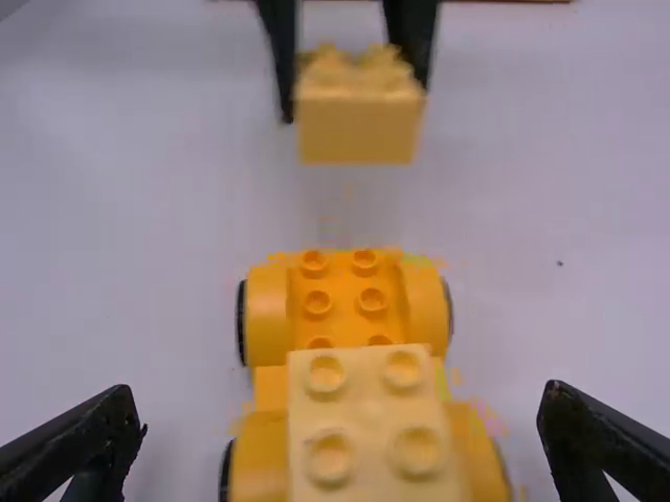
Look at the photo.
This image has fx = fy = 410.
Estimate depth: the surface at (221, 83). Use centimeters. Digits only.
26.2
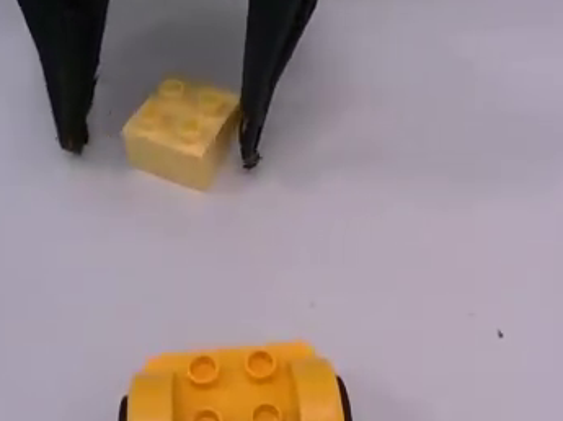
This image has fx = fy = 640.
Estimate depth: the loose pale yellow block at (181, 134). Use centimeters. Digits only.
23.6
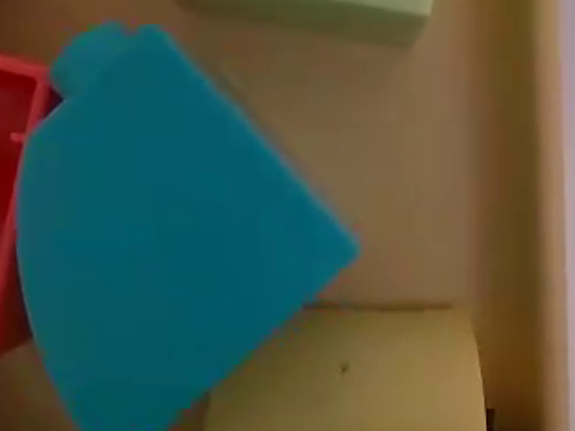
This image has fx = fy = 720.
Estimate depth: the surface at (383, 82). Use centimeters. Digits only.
9.6
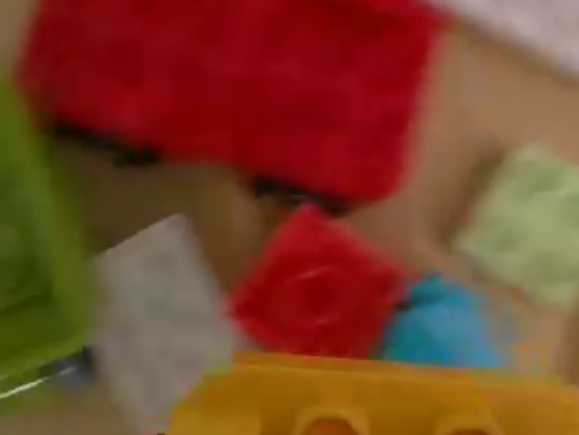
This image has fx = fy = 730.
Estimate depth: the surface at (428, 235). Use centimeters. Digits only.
18.6
